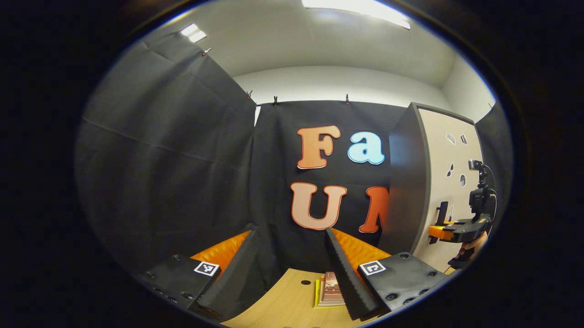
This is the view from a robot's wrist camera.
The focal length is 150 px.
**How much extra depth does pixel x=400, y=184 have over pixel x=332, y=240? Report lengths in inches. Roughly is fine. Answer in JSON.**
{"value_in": 14}

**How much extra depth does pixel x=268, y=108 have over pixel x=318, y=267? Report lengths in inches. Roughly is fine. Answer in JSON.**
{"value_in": 13}

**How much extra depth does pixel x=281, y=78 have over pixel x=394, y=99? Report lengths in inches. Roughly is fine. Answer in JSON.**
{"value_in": 21}

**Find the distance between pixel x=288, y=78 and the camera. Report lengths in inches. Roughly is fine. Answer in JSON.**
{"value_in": 76}

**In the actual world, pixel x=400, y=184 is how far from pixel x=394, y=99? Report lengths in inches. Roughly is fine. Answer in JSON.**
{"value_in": 69}

